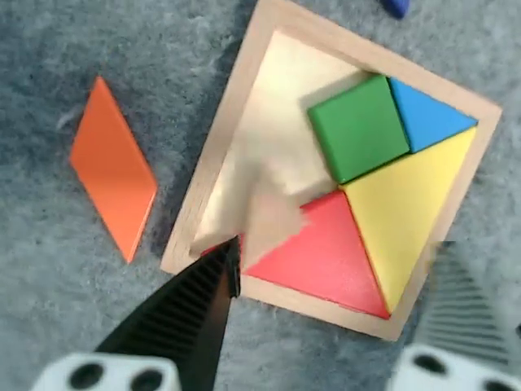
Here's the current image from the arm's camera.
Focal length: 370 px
Can I get the width of the green square at x=356, y=125? -> around 3.6 cm
what is distance of the square wooden tray at x=297, y=59 to the camera -> around 16.0 cm
What is the distance between the camera and the green square at x=356, y=125? -> around 16.1 cm
